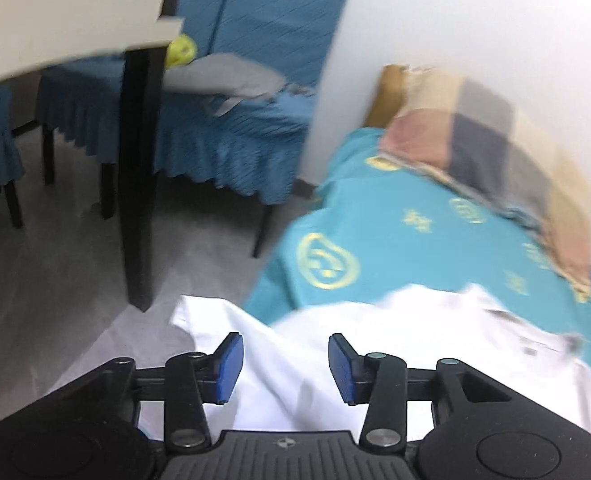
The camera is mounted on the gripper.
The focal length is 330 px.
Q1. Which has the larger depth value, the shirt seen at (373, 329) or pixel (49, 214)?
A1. pixel (49, 214)

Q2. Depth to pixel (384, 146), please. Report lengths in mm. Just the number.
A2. 704

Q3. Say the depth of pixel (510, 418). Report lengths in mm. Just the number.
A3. 57

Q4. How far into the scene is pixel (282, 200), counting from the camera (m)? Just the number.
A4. 0.818

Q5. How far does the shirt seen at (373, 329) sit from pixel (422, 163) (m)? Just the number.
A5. 0.505

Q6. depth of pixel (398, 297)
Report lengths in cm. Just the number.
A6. 32.4

